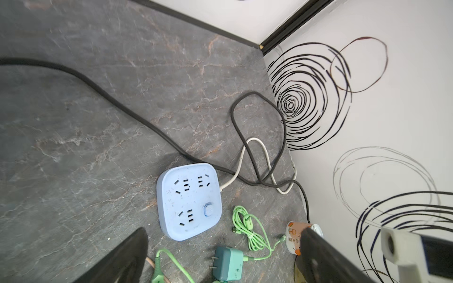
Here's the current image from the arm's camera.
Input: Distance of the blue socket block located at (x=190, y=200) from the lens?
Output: Roughly 23.8 centimetres.
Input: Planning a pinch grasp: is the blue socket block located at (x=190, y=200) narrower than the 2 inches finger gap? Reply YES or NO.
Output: NO.
